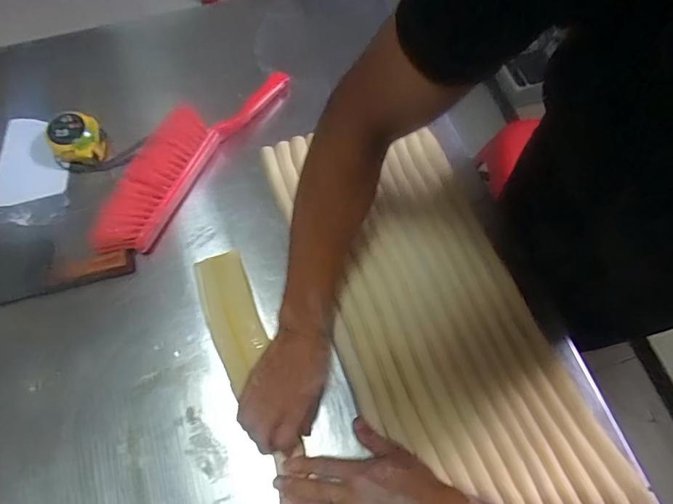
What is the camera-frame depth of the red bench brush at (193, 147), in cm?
66.5
